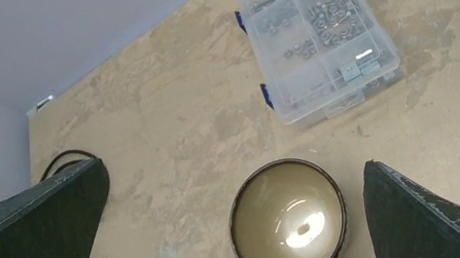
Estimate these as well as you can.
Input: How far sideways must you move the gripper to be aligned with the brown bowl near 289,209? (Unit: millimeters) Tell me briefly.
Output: From here, 42 millimetres right.
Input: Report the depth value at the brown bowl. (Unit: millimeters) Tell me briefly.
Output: Roughly 445 millimetres from the viewpoint.
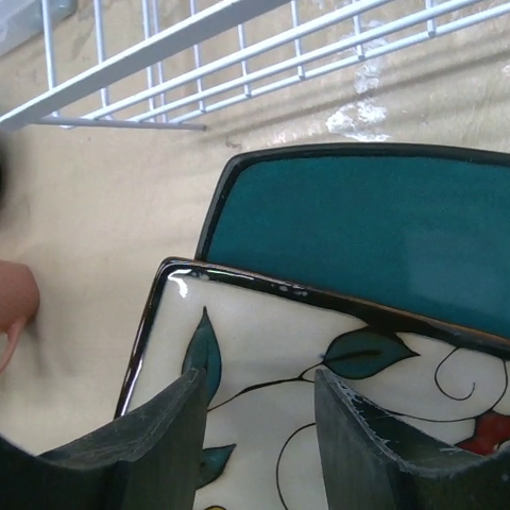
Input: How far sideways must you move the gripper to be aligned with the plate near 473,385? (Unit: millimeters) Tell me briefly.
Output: From here, 60 millimetres right.
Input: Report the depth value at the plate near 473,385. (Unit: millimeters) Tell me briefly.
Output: Roughly 127 millimetres from the viewpoint.
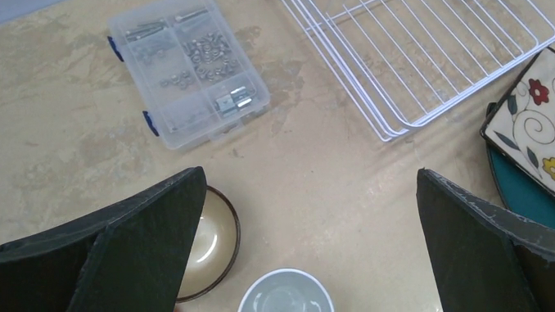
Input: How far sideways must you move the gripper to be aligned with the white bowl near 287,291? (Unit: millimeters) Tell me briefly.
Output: From here, 29 millimetres left.
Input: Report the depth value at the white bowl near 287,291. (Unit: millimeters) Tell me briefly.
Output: Roughly 322 millimetres from the viewpoint.
